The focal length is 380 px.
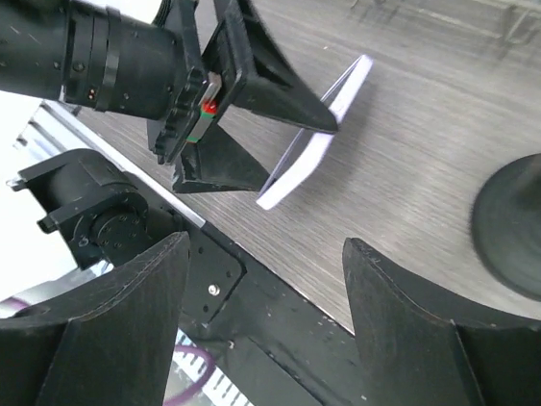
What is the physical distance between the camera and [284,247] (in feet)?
1.16

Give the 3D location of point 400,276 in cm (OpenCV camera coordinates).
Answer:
(3.5, 2.0, 10.2)

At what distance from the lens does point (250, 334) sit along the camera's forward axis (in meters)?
0.34

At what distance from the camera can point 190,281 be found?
37.4 cm

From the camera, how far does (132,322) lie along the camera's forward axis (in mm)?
92

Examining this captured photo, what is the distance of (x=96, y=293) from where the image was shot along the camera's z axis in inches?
3.50

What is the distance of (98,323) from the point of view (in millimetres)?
74

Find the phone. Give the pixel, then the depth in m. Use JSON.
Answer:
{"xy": [313, 137], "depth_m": 0.258}

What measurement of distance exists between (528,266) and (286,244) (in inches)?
7.47

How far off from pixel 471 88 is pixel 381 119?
7.8 centimetres

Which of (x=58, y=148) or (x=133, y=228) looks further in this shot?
(x=58, y=148)

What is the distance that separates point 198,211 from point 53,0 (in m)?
0.24

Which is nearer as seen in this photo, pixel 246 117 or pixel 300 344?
pixel 300 344

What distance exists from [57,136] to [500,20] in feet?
1.74

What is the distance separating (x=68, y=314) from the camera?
0.07 m

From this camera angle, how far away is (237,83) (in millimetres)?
192

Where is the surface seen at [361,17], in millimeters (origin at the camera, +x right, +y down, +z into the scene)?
(92, -187, 379)

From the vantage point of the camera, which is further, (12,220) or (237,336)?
(237,336)
